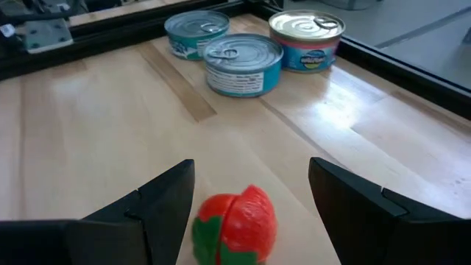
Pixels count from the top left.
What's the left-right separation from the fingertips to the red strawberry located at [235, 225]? Left: 1.0 centimetres.
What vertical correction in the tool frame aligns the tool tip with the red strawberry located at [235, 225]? Down: 2.7 centimetres.
